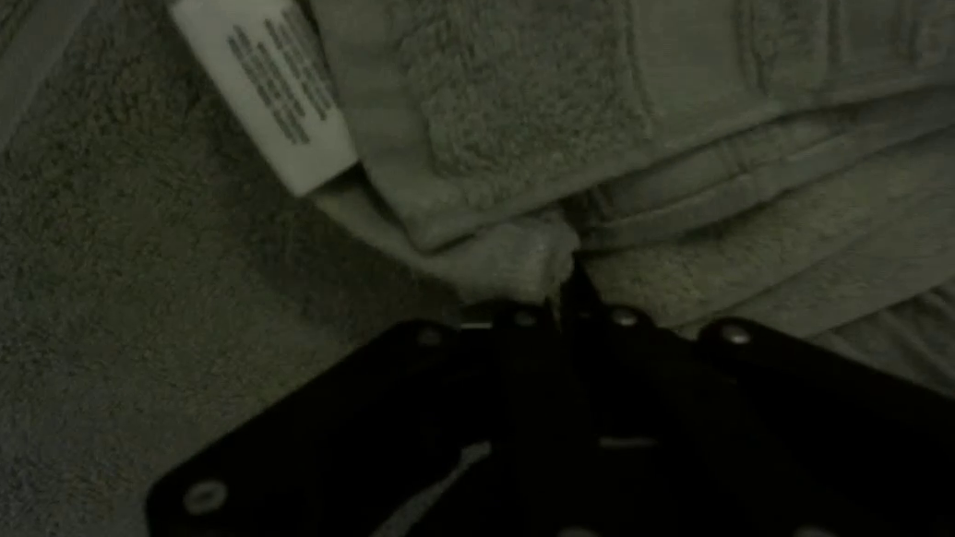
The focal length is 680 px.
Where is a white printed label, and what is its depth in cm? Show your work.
Pixel: (264, 77)
Edge pixels: (229, 106), (315, 49)
Span in the image = √((315 − 229)² + (106 − 49)²) = 103 px
Real span ≈ 2.3 cm
Depth = focal length × real span ÷ span in the image = 680 × 2.3 ÷ 103 = 15.2 cm
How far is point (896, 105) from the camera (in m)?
0.17
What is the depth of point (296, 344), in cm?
18.3
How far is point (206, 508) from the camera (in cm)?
8.2
